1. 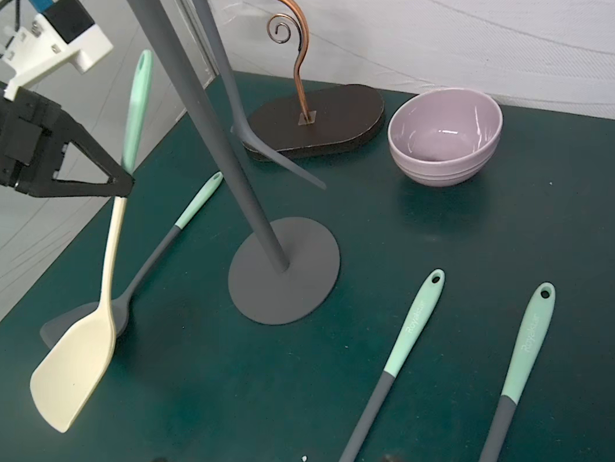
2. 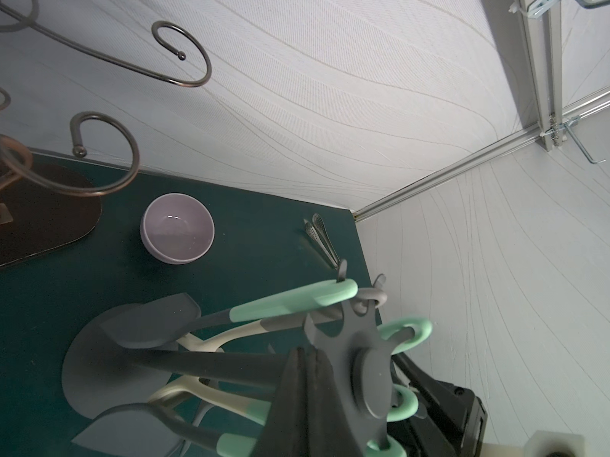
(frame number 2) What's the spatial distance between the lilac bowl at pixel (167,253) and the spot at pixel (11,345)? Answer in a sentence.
A straight line from the lilac bowl at pixel (167,253) to the spot at pixel (11,345) would be 195 mm long.
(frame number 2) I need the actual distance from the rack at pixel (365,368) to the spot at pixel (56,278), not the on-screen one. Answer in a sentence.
The segment joining the rack at pixel (365,368) and the spot at pixel (56,278) has a length of 437 mm.
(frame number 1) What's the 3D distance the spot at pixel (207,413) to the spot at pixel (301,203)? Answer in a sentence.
A straight line from the spot at pixel (207,413) to the spot at pixel (301,203) would be 273 mm long.
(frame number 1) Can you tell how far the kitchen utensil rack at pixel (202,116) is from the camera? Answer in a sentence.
The z-distance from the camera to the kitchen utensil rack at pixel (202,116) is 307 mm.
